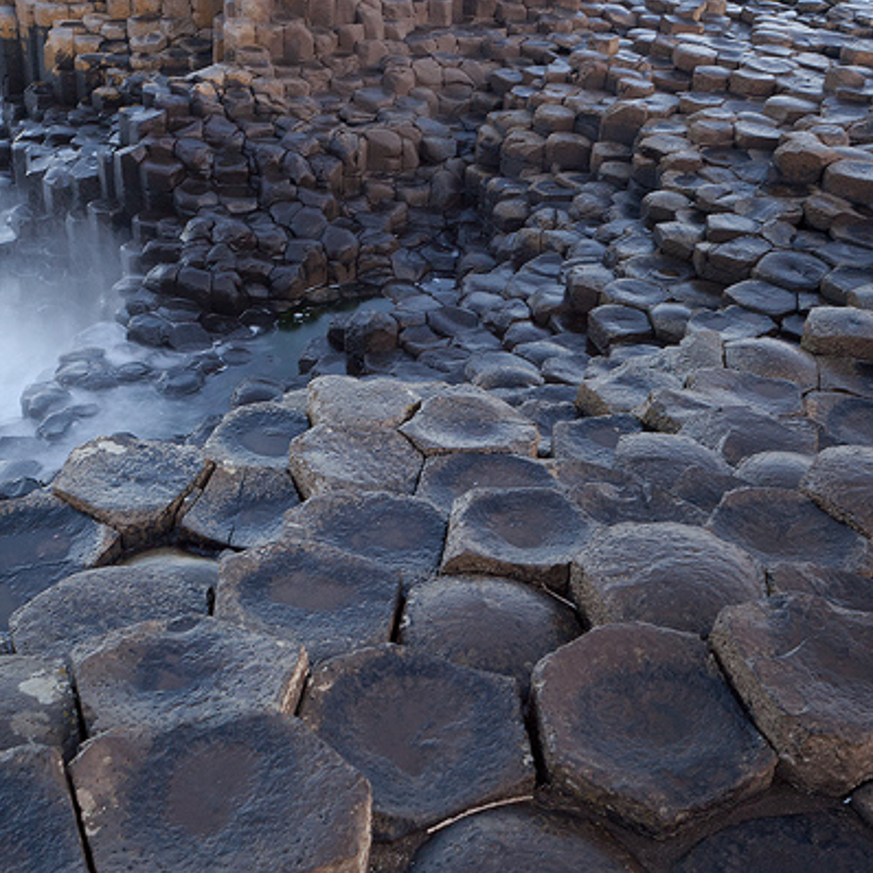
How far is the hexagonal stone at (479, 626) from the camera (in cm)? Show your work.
Edges: (408, 593), (556, 649)
Real size ≈ 34.1 cm
Apparent size = √((556 - 408)² + (649 - 593)²) = 158 px
Focal length ≈ 1090 px
Distance from the camera = focal length · real size / apparent size = 1090 · 34.1 / 158 = 235.2 cm
